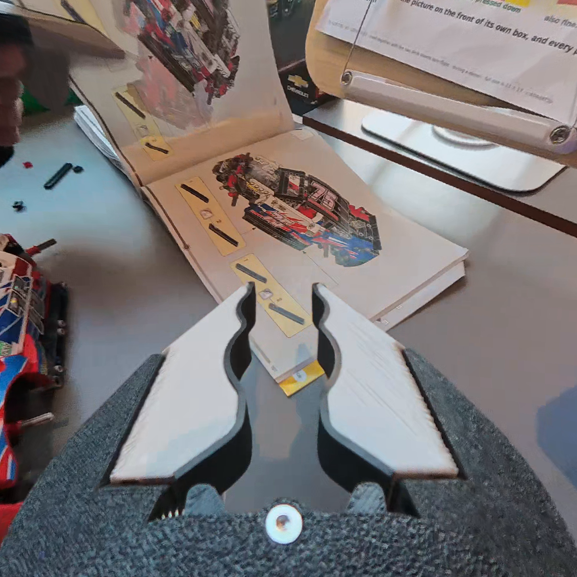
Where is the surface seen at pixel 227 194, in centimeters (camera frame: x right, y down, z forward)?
(-5.7, -8.4, 30.5)

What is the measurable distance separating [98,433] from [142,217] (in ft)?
0.978

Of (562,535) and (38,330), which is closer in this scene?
(562,535)

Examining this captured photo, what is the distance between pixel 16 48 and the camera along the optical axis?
0.242 m

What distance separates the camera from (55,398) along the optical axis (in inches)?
7.87

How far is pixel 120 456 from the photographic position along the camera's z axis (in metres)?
0.062

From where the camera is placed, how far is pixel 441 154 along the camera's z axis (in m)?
0.381

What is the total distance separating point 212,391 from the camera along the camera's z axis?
0.079 m

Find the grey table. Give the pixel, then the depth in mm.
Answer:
(524,350), 215 mm

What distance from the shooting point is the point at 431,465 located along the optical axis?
62 mm

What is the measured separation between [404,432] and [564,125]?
29.4cm

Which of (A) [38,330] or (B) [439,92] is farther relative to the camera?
(B) [439,92]

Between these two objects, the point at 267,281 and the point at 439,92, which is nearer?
the point at 267,281

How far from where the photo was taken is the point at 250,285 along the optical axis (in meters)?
0.140

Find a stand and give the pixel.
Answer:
(453, 111)

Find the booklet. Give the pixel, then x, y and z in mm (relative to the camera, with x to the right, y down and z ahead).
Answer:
(318,227), at (26, -54, 302)

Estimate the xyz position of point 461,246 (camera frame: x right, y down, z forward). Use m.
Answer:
(0.150, -0.034, 0.285)

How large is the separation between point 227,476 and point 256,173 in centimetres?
29.5

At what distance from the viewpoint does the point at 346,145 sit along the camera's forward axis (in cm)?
40.8

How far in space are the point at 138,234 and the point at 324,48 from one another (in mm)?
272
